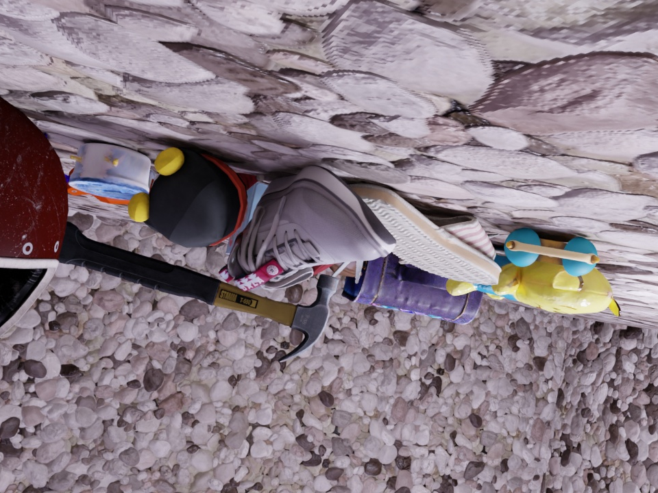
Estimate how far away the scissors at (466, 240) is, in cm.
87.6
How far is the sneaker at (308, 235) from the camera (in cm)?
62.3
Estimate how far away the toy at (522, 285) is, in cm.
89.9
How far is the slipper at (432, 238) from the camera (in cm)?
71.8
